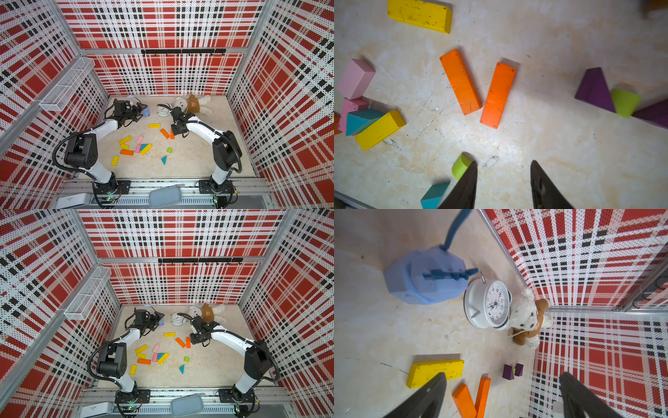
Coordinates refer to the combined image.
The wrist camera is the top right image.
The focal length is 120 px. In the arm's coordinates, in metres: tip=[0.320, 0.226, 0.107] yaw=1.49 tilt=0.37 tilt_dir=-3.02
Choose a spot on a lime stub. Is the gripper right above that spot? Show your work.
Lime stub: at (625, 102)
Spot straight below the gripper: (506, 129)
Gap right in the picture ≈ 0.162 m
Gap up in the picture ≈ 0.046 m
Picture right, in the arm's axes = (cos(yaw), sin(yaw)) = (cos(1.49), sin(1.49)) = (0.081, 0.997)
Picture up, in the arm's axes = (-sin(yaw), cos(yaw)) = (-0.997, 0.081)
Move = gap right * picture right + gap up * picture up = 0.162 * (0.081, 0.997) + 0.046 * (-0.997, 0.081) = (-0.033, 0.165) m
Target = tip + move = (0.320, 0.226) + (-0.033, 0.165) = (0.287, 0.391) m
Length of the move = sqrt((-0.033)^2 + 0.165^2) = 0.168 m
Lined up (within 0.02 m)? 0.168 >= 0.02, so no
